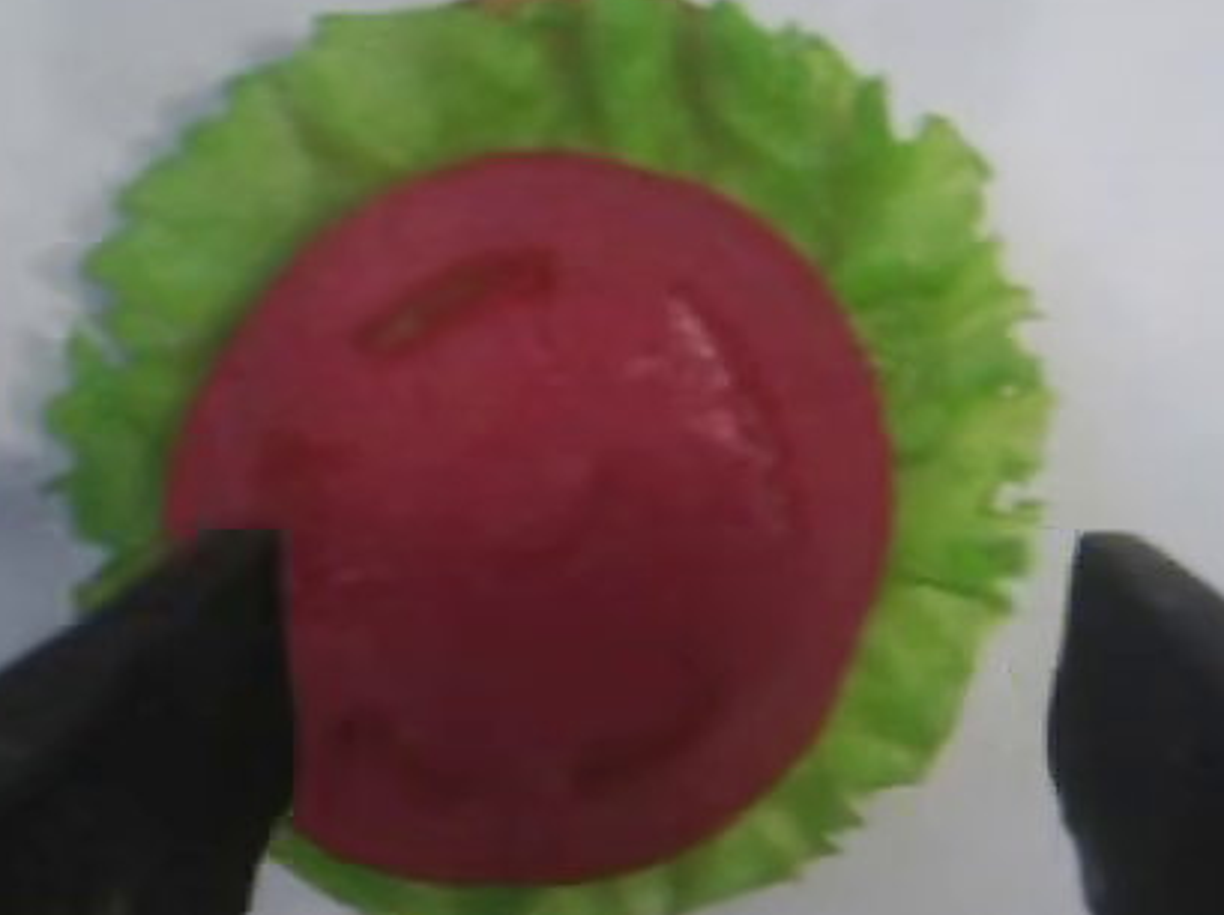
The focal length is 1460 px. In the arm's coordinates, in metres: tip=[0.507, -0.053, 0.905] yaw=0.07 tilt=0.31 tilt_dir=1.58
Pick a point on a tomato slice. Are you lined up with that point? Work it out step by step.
Tomato slice: pixel (534, 506)
Going straight down, the gripper lands at: (672, 564)
Gap right in the image ≈ -0.015 m
Gap up in the image ≈ 0.007 m
Image right, in the arm's axes = (cos(yaw), sin(yaw)) = (cos(0.07), sin(0.07)) = (0.998, 0.070)
Image up, in the arm's axes = (-sin(yaw), cos(yaw)) = (-0.070, 0.998)
Move = gap right * image right + gap up * image up = -0.015 * (0.998, 0.070) + 0.007 * (-0.070, 0.998) = (-0.015, 0.006) m
New position = tip + move = (0.507, -0.053) + (-0.015, 0.006) = (0.492, -0.047) m
Length of the move = sqrt((-0.015)^2 + 0.006^2) = 0.016 m
Lined up (within 0.02 m)? 0.016 < 0.02, so yes
